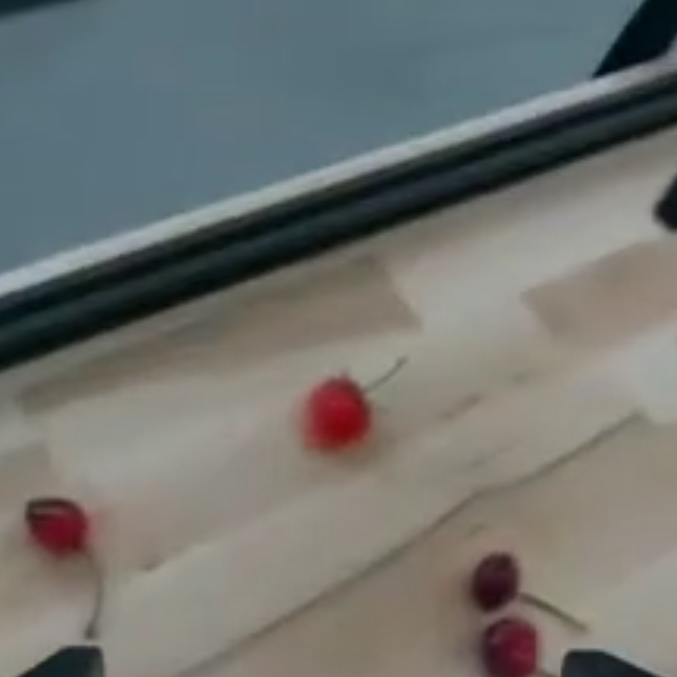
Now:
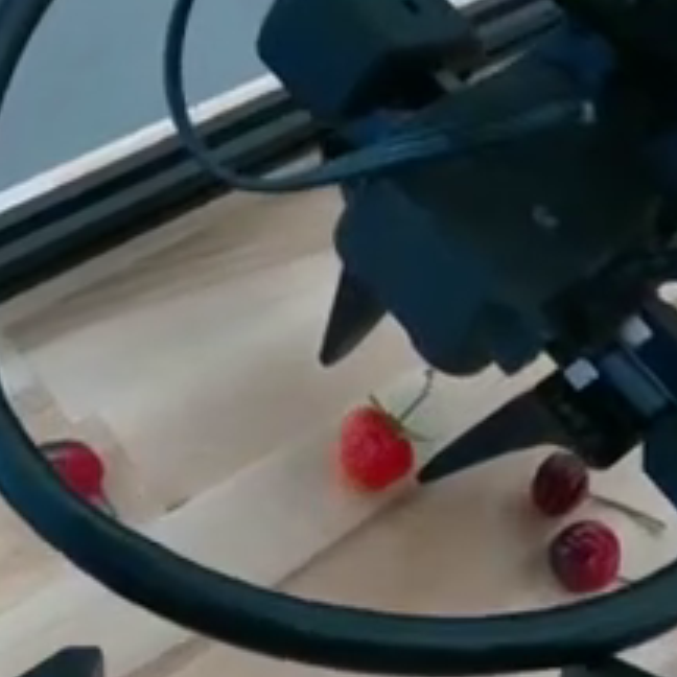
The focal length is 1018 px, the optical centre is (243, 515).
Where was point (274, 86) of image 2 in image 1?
[286, 196]
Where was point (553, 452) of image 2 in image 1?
[493, 551]
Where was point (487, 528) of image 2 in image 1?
[423, 619]
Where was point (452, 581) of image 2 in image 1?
[392, 658]
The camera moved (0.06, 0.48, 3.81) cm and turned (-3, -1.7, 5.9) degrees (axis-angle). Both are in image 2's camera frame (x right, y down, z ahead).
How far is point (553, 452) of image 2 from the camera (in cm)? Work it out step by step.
Match in image 1: (493, 551)
Lens distortion: small
With the camera's turn undone = (493, 551) rotated by (3, 1.7, -5.9) degrees = (525, 470)
Disparity in x = 525 - 553 = -28 px
Pixels from centre = 525 - 243 = 282 px
Depth = (focal length × move right - pixels from centre × move ahead) / disparity = (1018 × 0.06 - 282 × 3.81) / (-28) = (61.08 - 1074.42) / (-28) = -1013.34 / (-28) = 36.2 cm
